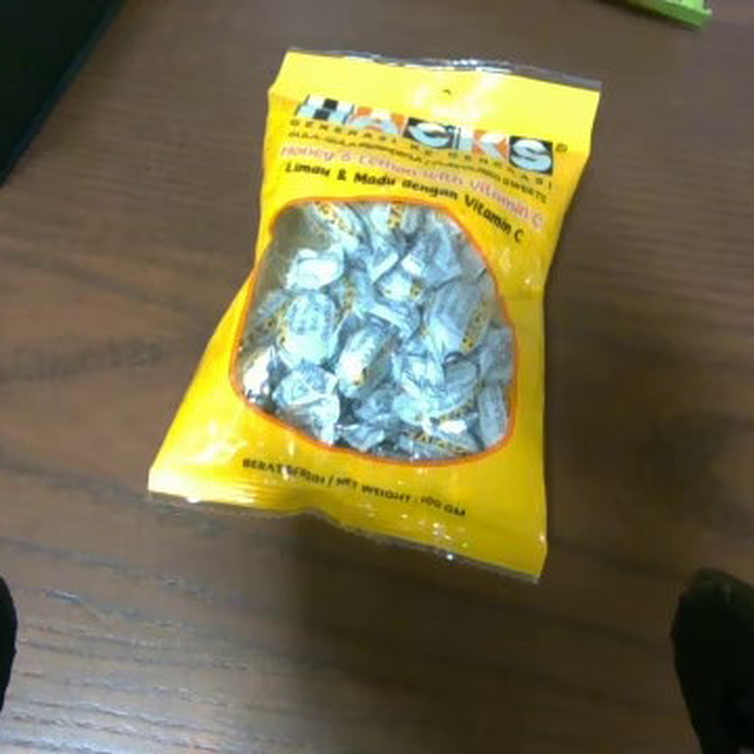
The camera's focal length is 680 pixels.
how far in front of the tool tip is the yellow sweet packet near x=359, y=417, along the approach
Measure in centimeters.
Roughly 9 centimeters
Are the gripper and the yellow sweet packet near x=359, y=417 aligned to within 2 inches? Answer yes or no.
Yes
